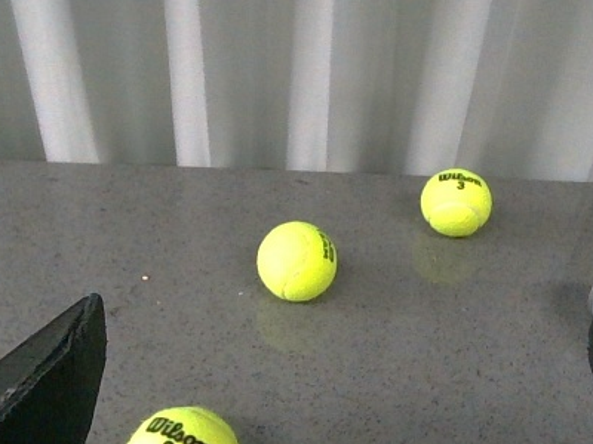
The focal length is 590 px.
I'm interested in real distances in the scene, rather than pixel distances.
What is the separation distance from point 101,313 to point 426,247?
1.703ft

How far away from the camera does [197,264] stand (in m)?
0.544

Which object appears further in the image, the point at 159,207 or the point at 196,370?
the point at 159,207

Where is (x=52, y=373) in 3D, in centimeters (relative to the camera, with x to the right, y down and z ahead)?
(-3.3, 2.1, 8.0)

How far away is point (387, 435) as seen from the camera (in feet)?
1.330

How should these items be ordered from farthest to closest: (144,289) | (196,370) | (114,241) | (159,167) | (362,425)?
(159,167), (114,241), (144,289), (196,370), (362,425)

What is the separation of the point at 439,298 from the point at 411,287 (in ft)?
0.086

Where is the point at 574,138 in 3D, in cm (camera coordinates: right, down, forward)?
(32.5, -9.8, 69.1)

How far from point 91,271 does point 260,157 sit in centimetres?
26.5

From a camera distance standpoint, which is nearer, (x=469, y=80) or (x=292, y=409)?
(x=292, y=409)

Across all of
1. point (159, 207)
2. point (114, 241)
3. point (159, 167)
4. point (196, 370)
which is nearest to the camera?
point (196, 370)

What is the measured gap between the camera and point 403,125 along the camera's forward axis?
695 millimetres

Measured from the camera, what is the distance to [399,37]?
0.634 meters

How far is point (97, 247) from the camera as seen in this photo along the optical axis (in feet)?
1.824

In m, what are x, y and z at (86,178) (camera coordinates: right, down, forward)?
(-0.236, -0.049, 0.661)

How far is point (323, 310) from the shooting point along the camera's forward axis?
1.656 ft

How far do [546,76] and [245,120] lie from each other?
34.4cm

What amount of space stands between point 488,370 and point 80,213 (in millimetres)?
414

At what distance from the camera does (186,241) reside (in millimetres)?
572

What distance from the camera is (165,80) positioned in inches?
25.56

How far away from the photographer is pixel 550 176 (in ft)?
2.389

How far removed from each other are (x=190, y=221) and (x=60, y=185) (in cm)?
16.3

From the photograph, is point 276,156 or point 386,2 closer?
point 386,2
